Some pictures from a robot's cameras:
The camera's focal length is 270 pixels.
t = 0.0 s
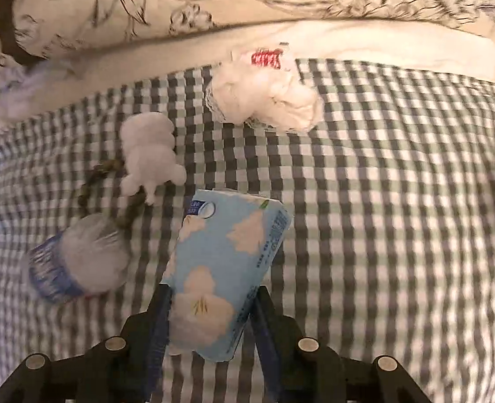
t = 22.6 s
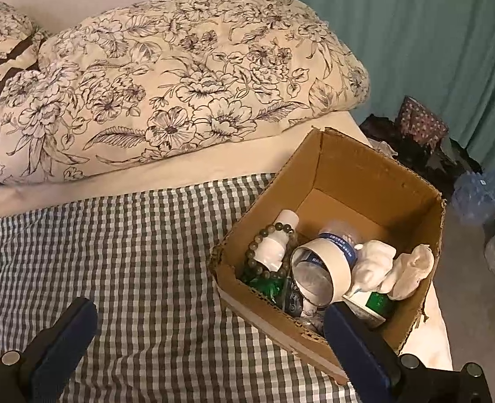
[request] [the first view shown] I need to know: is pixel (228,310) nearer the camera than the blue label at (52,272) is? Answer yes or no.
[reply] yes
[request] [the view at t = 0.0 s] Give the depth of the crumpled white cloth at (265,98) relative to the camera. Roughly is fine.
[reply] 20 centimetres
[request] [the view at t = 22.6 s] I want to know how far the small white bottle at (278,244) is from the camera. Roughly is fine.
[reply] 34 centimetres
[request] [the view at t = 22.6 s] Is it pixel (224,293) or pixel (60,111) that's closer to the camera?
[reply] pixel (224,293)
